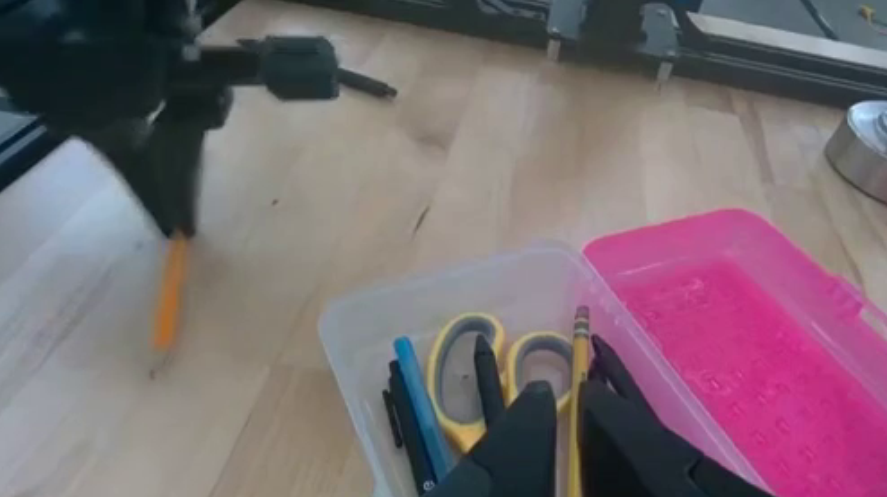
The TCP must translate sideways to align with the pencil at (582, 343), by 2.1cm to the right.
Relative to my fingers, the yellow-handled scissors is on my left.
Along where the gripper points, the separation between its tips and the yellow-handled scissors is 17.6cm.
The gap between the jaw tips and the black pen at (406, 420) is about 15.4cm.
The left/right displacement of the blue pen at (403, 347) relative to the tool tip is 6.3cm to the left.
Seen from the camera, the pencil at (582, 343) lies at a depth of 28.1cm.
